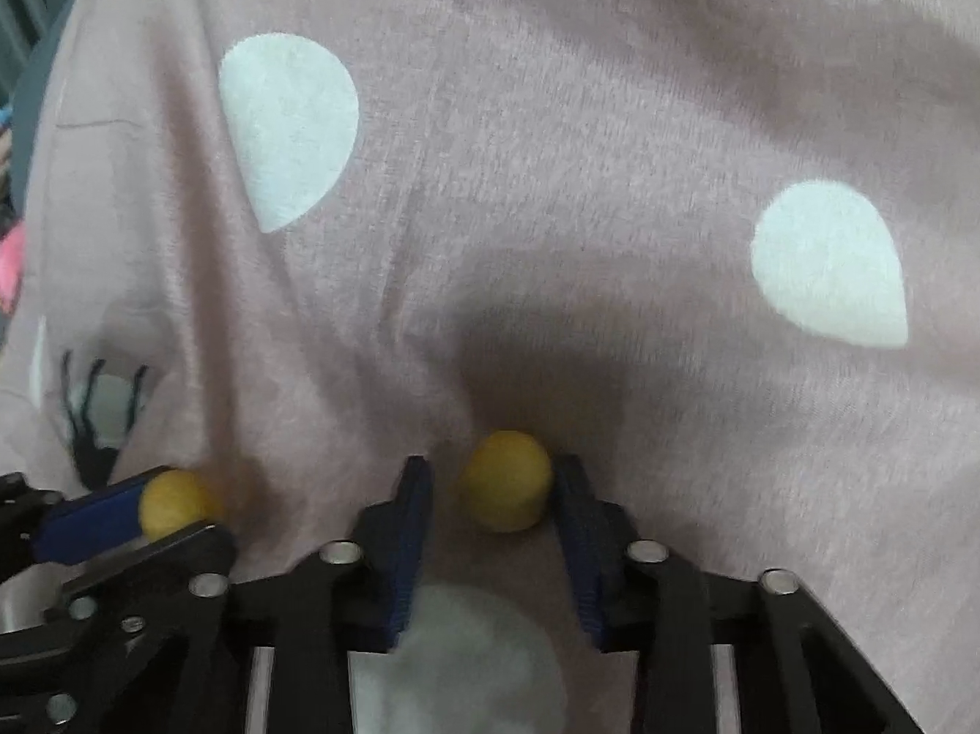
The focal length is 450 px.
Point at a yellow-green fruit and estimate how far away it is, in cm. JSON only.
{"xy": [503, 485], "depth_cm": 10.8}
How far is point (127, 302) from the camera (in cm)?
13.5
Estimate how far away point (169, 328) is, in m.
0.133
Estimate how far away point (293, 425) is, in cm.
14.6
